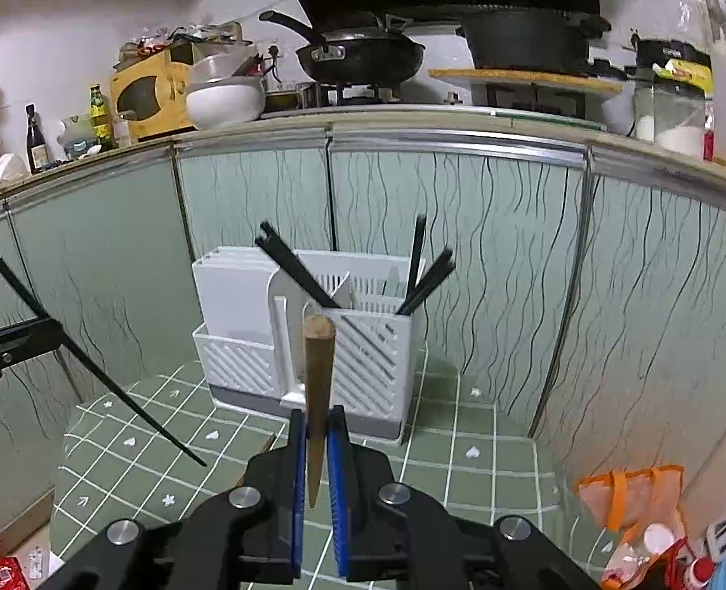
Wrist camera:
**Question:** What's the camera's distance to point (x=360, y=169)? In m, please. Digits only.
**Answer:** 0.670

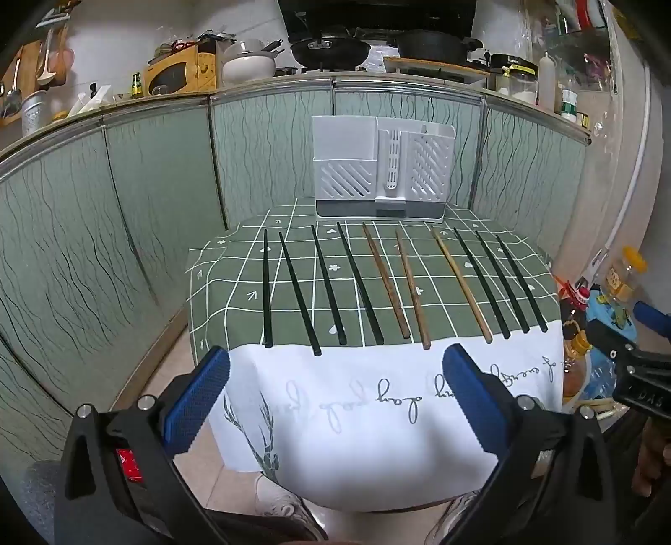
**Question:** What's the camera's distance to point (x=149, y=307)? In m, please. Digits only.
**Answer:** 0.620

